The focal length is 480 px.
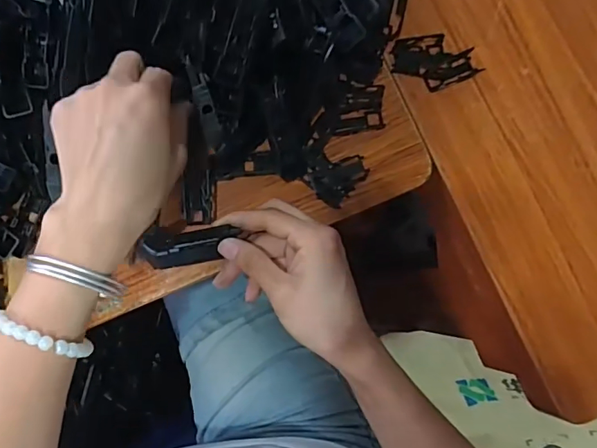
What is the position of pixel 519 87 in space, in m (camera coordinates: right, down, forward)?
(0.159, -0.102, 0.414)

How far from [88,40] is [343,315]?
0.238m

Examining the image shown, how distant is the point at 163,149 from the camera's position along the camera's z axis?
0.260 meters

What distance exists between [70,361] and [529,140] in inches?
14.34

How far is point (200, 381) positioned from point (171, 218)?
209 mm

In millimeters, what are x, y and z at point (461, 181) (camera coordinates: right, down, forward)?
(115, -31, 397)

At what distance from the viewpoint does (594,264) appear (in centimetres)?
40.7

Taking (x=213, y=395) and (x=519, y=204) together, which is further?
(x=213, y=395)

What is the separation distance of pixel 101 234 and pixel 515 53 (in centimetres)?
34.4

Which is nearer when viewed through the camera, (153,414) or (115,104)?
(115,104)

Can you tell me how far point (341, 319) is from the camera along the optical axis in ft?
0.998

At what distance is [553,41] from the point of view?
1.392 feet

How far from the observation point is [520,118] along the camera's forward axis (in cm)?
41.2

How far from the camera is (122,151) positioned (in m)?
0.246

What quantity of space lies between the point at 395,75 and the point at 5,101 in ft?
0.932

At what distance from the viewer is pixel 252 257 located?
318 mm

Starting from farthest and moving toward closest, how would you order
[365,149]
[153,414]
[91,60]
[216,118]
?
1. [153,414]
2. [365,149]
3. [216,118]
4. [91,60]

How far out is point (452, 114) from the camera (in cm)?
40.3

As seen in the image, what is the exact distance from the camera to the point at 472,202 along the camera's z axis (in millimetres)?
396

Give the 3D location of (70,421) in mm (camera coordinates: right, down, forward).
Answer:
(-342, 297, 656)

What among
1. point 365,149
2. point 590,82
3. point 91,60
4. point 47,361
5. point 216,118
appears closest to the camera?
point 47,361

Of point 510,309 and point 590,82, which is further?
point 590,82

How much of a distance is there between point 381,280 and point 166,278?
531 mm
